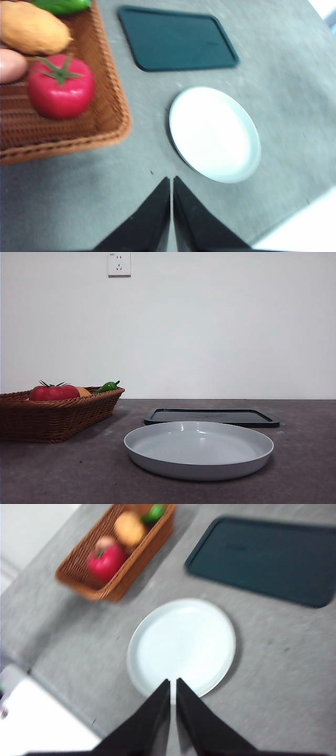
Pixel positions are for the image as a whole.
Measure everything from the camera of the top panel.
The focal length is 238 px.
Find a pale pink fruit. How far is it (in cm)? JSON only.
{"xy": [11, 63], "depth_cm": 30.1}
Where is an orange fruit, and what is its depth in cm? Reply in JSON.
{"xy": [32, 29], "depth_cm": 31.4}
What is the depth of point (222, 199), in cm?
39.2
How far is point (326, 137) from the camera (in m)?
0.59
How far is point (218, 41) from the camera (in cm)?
58.7
